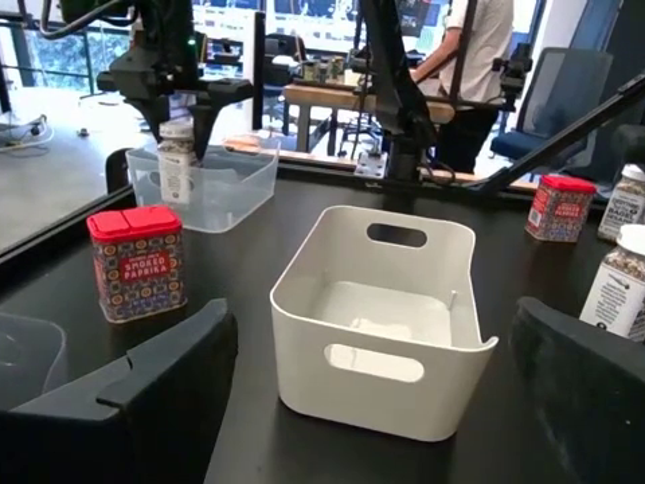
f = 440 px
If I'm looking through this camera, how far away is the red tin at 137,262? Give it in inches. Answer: Maybe 14.8 in.
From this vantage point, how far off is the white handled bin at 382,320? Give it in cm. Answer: The depth is 42.8 cm.
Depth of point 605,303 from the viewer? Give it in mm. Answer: Close to 393 mm.
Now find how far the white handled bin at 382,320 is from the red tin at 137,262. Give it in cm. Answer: About 23.2 cm apart.
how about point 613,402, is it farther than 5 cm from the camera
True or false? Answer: true
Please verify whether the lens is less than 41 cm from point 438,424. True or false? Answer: true
